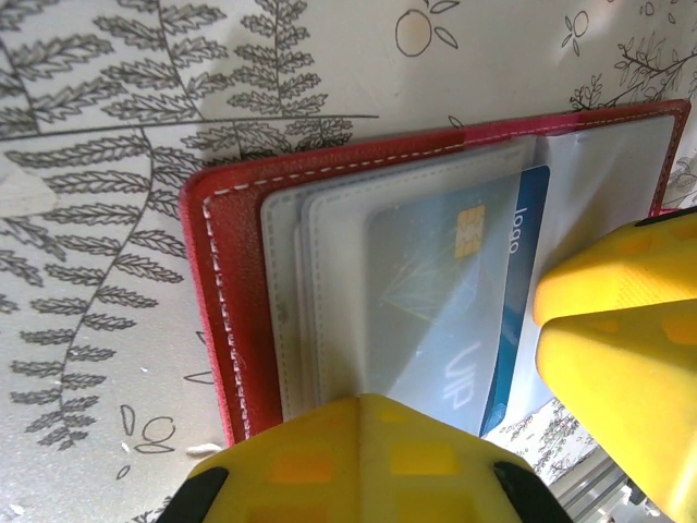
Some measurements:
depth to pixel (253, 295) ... 72 millimeters
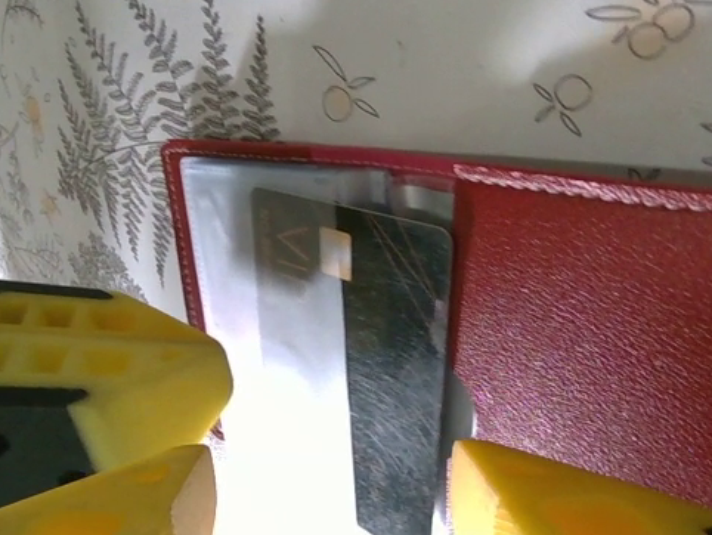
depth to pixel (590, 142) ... 95 millimeters
